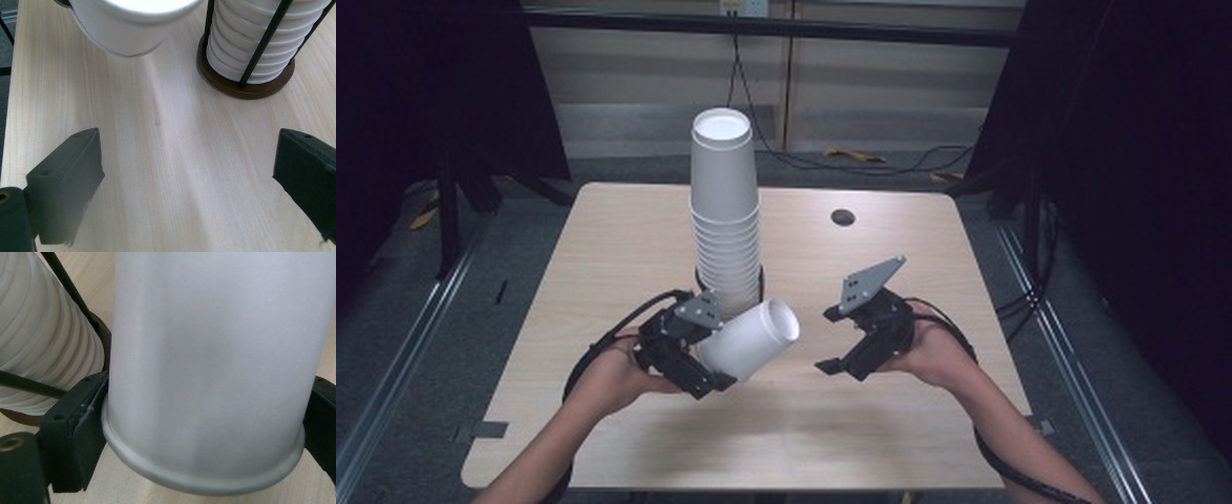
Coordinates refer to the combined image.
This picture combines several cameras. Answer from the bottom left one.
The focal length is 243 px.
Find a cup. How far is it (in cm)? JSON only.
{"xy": [215, 358], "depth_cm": 5.6}
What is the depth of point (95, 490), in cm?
18.1
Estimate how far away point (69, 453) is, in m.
0.07
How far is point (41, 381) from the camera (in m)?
0.14
